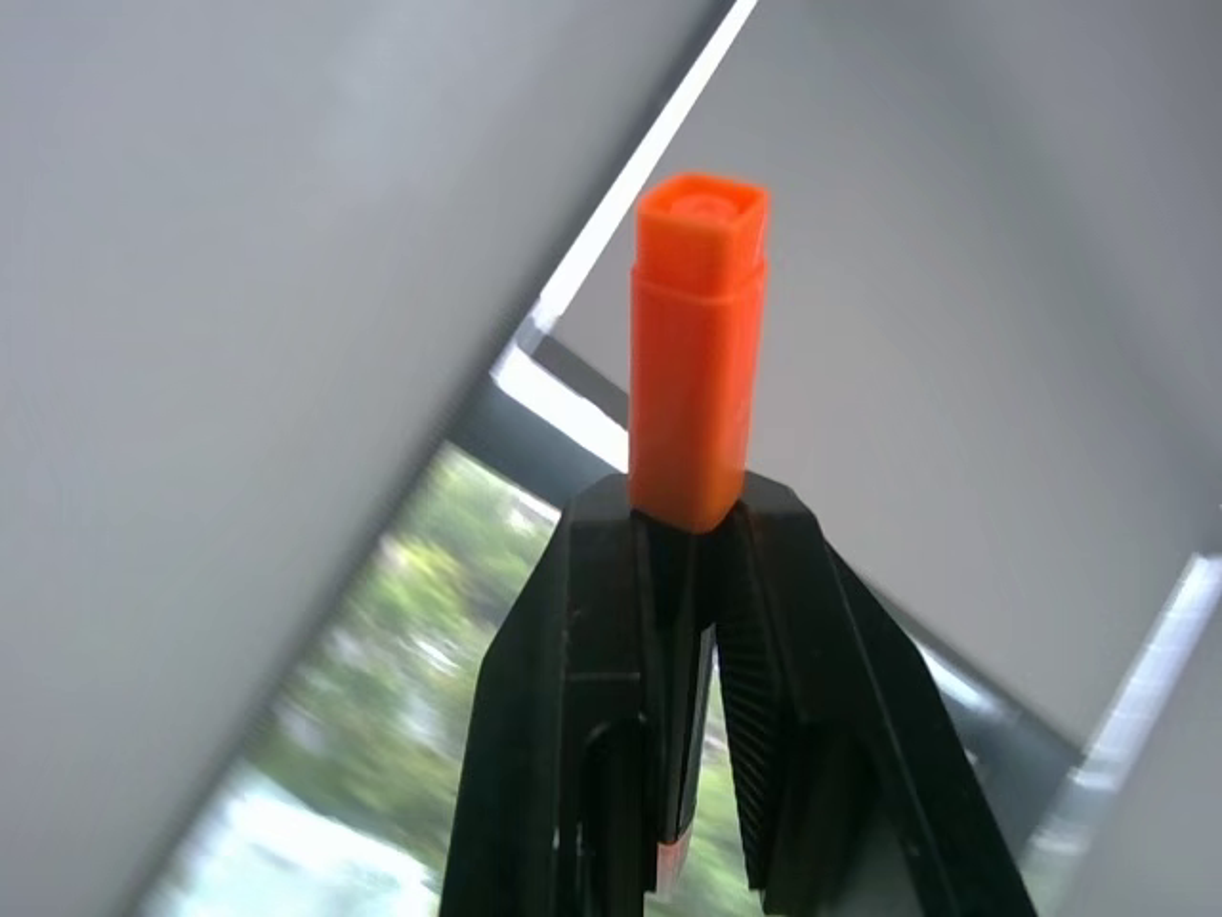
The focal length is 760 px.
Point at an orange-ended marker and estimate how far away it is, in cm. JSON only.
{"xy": [701, 224], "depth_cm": 6.5}
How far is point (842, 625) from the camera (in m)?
0.068
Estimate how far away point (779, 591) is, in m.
0.072
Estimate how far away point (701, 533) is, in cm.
8.2
